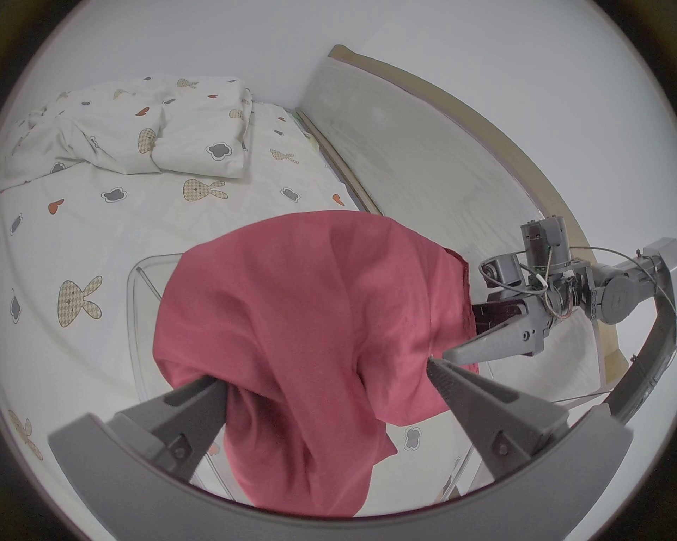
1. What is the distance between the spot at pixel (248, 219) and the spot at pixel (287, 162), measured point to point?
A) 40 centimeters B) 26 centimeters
B
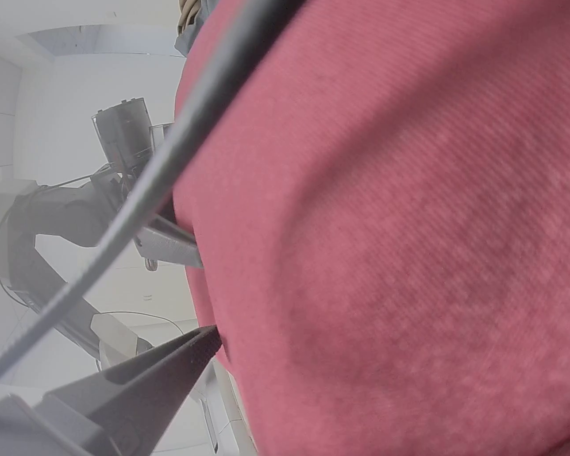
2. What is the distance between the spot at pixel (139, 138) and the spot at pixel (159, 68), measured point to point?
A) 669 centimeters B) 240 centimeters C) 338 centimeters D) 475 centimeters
C
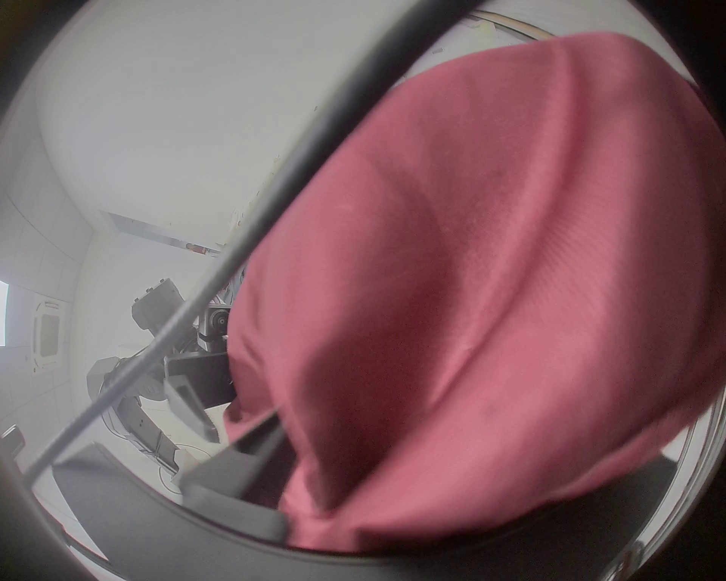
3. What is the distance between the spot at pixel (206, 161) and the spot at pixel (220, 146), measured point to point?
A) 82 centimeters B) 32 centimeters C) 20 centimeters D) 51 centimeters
C
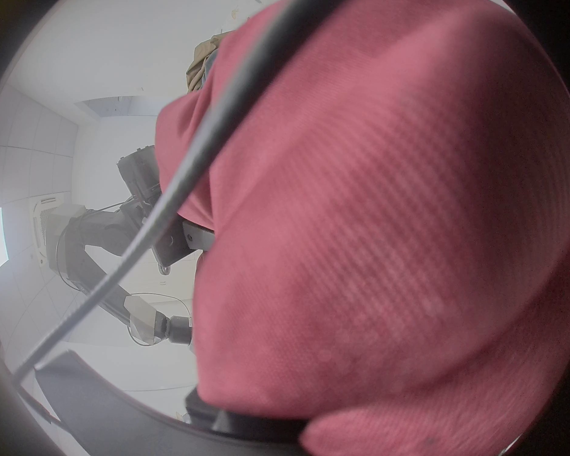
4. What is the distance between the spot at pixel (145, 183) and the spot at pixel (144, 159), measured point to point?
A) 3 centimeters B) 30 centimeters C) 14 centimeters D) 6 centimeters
A
